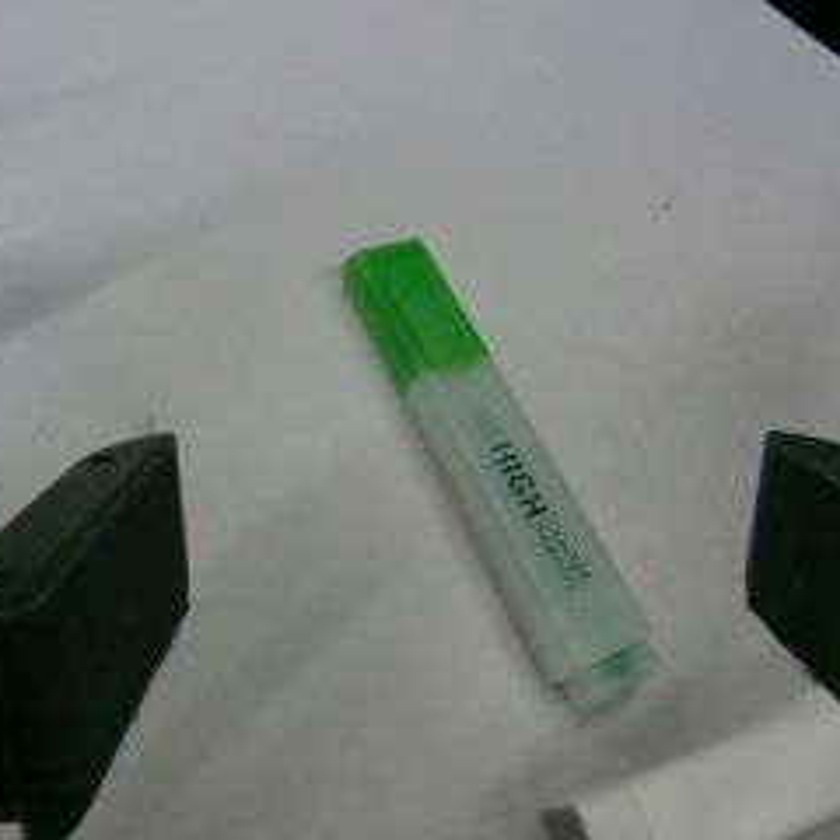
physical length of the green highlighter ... 12 cm
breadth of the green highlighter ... 2 cm
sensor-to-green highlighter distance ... 17 cm
